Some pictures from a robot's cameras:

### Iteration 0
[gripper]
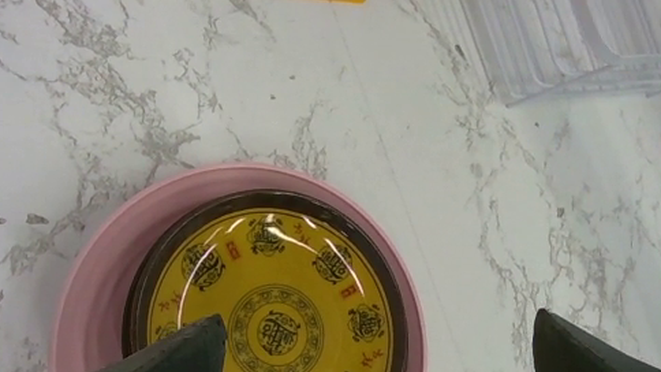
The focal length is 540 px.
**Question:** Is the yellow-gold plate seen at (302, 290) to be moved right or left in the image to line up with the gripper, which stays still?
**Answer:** right


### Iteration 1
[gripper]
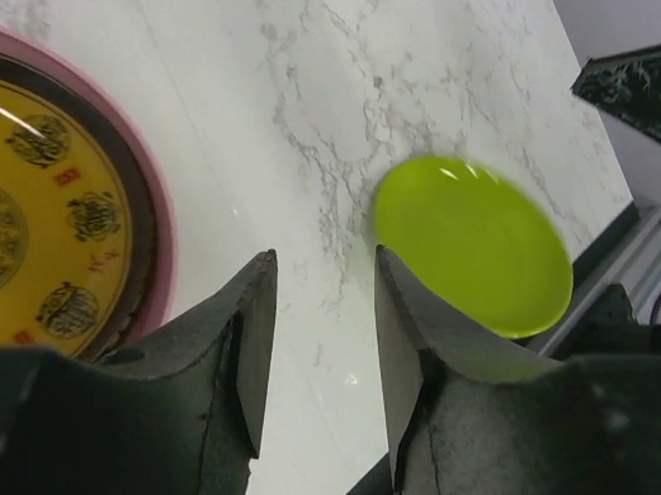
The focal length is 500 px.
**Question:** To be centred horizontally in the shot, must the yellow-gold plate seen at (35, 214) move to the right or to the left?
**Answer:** right

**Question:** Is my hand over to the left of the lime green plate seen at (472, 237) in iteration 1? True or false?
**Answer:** true

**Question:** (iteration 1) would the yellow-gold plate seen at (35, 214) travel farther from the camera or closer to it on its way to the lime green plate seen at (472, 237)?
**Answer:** farther

